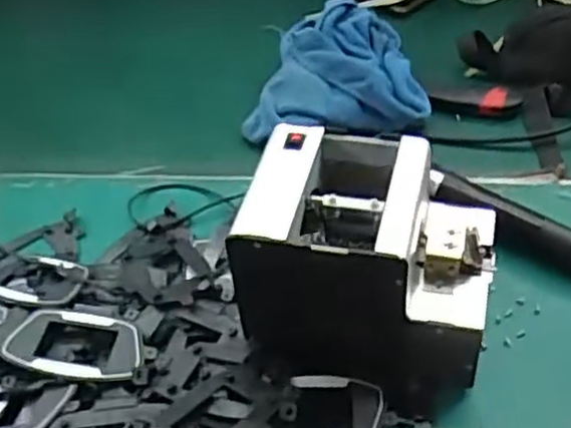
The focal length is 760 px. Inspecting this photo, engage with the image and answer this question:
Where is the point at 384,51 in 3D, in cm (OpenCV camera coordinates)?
(11.3, -18.3, 86.1)

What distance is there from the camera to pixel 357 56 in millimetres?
838

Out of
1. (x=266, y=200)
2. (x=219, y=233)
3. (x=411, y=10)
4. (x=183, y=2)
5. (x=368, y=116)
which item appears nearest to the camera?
(x=266, y=200)

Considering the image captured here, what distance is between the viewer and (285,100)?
0.808 metres

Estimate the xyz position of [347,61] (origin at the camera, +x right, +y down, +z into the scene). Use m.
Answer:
(0.068, -0.164, 0.824)

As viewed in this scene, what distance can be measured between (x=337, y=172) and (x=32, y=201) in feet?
1.105

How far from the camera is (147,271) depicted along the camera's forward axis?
67.6 centimetres

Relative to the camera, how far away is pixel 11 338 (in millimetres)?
608

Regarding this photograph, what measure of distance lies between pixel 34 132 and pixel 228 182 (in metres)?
0.448

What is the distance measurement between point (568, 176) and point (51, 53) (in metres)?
0.698

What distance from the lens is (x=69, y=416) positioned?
0.549m

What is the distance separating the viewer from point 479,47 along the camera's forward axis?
87.2 cm

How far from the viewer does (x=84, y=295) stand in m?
0.649

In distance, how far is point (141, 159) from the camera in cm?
117.6

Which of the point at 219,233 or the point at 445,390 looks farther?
the point at 219,233

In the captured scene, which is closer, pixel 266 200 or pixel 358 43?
pixel 266 200

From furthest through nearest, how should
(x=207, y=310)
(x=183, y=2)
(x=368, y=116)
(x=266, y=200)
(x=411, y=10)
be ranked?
(x=183, y=2) → (x=411, y=10) → (x=368, y=116) → (x=207, y=310) → (x=266, y=200)

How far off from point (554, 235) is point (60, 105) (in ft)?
2.381

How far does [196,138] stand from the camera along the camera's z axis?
118.1cm

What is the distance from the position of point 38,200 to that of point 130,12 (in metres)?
0.389

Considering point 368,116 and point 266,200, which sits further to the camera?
point 368,116

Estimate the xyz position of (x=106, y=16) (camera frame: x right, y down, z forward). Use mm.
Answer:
(-234, -261, 1059)

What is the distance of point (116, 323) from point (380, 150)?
0.250 metres
